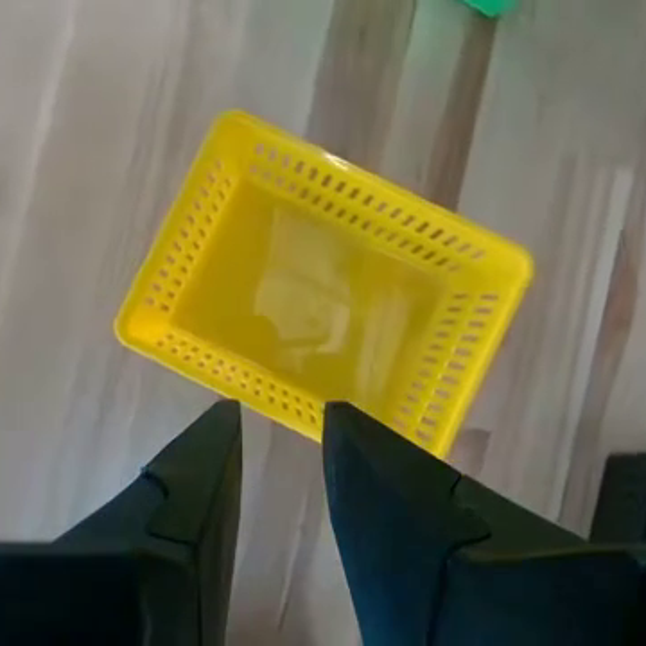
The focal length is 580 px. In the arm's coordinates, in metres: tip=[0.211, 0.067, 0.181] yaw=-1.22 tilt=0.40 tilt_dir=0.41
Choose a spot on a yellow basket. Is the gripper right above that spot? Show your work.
Yellow basket: pixel (314, 296)
Where the gripper would land: (271, 385)
Error right in the image ≈ 0.024 m
Error up in the image ≈ 0.045 m
Image right, in the arm's axes = (cos(yaw), sin(yaw)) = (cos(-1.22), sin(-1.22)) = (0.344, -0.939)
Image up, in the arm's axes = (-sin(yaw), cos(yaw)) = (0.939, 0.344)
Move = error right × image right + error up × image up = 0.024 × (0.344, -0.939) + 0.045 × (0.939, 0.344) = (0.051, -0.007) m
Goal = tip + move = (0.211, 0.067) + (0.051, -0.007) = (0.262, 0.060) m
Distance to move = √(0.051² + (-0.007)²) = 0.051 m
Lined up (within 0.02 m)? 0.051 ≥ 0.02, so no
